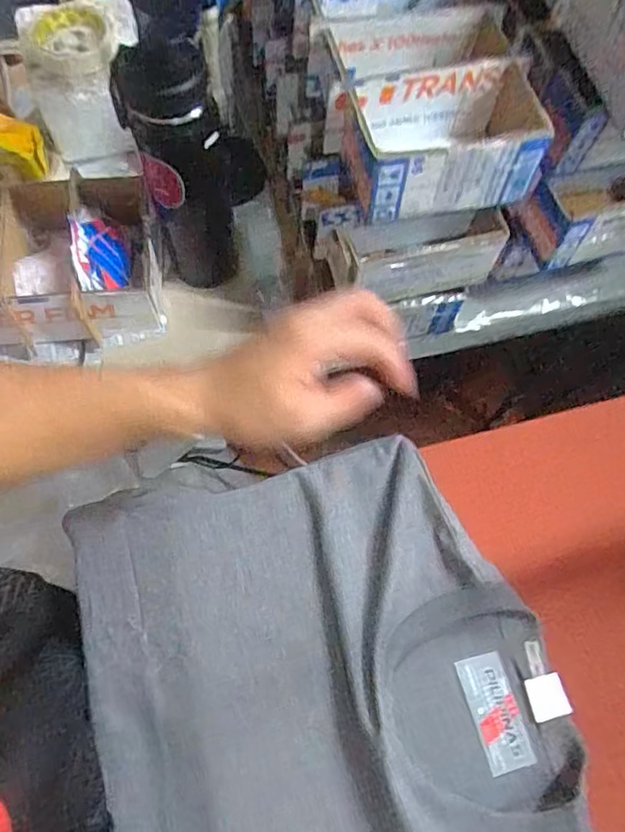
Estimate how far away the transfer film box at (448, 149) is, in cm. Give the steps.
Endpoints: (343, 160), (550, 122)
Real span: about 18.4 cm
Span in the image = sqrt((550 - 343)^2 + (160 - 122)^2) = 210 px
Focal length: about 560 px
Distance = focal length * real span / span in the image = 560 * 18.4 / 210 = 49.1 cm
